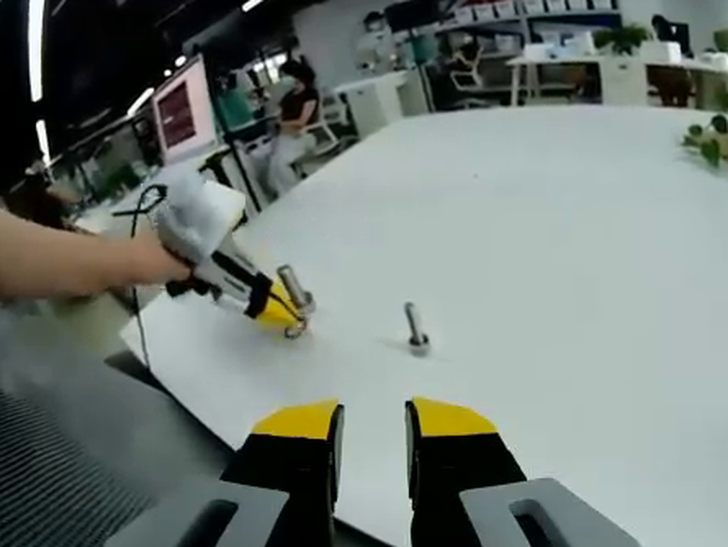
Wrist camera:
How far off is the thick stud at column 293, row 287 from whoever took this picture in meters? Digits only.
0.418
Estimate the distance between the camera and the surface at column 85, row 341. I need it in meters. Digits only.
2.113
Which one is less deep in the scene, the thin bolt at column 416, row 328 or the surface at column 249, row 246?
thin bolt at column 416, row 328
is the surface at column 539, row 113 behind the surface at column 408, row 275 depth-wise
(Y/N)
Y
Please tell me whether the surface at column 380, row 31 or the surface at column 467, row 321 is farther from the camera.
surface at column 380, row 31
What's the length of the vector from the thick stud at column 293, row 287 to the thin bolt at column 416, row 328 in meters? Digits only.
0.170
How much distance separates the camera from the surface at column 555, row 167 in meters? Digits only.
0.564
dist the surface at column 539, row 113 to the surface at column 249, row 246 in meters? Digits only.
0.906
